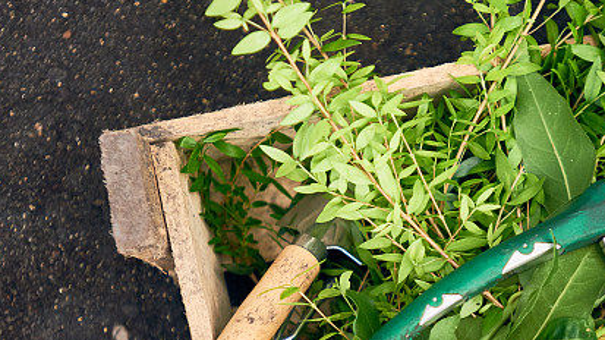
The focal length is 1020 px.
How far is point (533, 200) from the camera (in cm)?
45.7
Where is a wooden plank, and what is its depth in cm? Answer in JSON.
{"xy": [189, 249], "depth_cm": 48.0}
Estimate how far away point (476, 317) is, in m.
0.45
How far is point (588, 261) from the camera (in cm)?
43.5
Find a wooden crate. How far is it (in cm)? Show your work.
Pixel: (177, 210)
Edge pixels: (119, 251), (456, 63)
Size in pixels = √((456 − 119)² + (251 − 63)²) = 386 px
Actual size ≈ 18.1 cm
Depth = focal length × actual size ÷ size in pixels = 1020 × 18.1 ÷ 386 = 47.8 cm
